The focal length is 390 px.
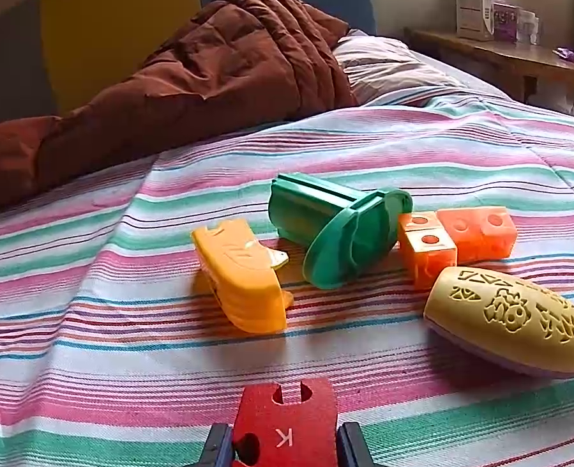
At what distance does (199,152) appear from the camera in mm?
323

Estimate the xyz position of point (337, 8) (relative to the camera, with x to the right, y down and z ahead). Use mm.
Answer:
(111, -524, 791)

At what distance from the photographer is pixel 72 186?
0.33 m

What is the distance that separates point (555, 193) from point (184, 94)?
12.40 inches

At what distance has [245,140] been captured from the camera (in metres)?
0.31

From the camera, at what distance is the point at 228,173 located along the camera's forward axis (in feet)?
0.94

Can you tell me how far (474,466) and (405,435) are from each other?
2.7cm

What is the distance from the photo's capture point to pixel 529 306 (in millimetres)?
122

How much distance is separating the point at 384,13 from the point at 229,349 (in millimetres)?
1188

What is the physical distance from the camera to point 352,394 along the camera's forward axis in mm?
130

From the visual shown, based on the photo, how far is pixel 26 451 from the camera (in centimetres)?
11.2

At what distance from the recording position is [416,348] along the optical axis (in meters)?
0.14

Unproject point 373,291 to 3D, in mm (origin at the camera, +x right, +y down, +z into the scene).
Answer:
(39, 26, 174)

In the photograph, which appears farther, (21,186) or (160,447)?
(21,186)

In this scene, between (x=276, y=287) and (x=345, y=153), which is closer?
(x=276, y=287)

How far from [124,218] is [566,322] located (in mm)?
248

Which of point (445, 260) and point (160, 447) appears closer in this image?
point (160, 447)

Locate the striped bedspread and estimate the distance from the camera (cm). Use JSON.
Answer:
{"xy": [414, 409], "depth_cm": 12.1}
